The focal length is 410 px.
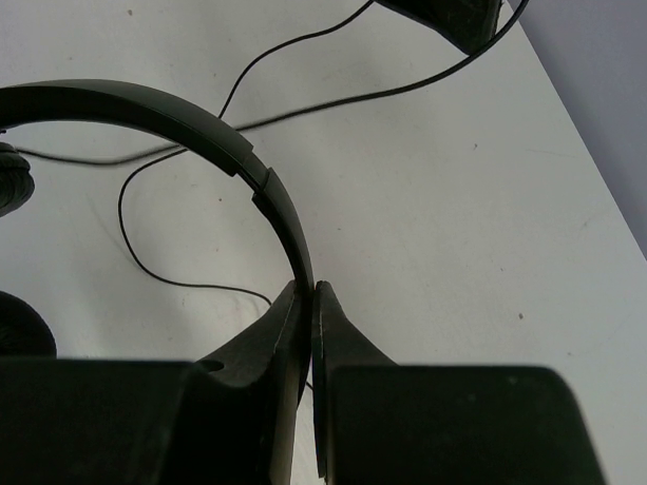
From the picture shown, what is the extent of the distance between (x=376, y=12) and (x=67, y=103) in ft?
1.640

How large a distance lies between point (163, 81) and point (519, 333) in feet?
1.524

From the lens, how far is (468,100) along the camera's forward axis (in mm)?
515

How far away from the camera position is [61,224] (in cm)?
36.3

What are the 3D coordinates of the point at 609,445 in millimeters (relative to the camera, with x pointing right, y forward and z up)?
(316, 447, -224)

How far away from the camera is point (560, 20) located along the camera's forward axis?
53.5 centimetres

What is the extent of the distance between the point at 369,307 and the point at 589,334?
27.5 centimetres

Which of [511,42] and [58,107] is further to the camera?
[511,42]

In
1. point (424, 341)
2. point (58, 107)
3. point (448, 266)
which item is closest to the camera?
point (58, 107)

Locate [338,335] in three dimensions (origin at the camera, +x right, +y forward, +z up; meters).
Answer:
(0.003, 0.094, -0.021)

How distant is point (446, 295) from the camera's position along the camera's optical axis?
44.1cm

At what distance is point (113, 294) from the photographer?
0.360m

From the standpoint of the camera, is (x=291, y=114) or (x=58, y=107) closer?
(x=58, y=107)

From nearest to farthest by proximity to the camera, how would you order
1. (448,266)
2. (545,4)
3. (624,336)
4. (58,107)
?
(58,107)
(448,266)
(624,336)
(545,4)

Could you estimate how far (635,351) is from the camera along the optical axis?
1.596ft

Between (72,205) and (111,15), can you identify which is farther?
(111,15)

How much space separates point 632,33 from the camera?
0.468 m

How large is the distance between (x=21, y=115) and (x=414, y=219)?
0.391 metres

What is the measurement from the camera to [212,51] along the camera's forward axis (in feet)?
1.451

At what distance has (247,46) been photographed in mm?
455

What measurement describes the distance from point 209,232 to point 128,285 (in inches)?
3.34

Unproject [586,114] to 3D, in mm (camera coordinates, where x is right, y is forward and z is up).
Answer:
(353, 546, 172)

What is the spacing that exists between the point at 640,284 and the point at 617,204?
10.9cm
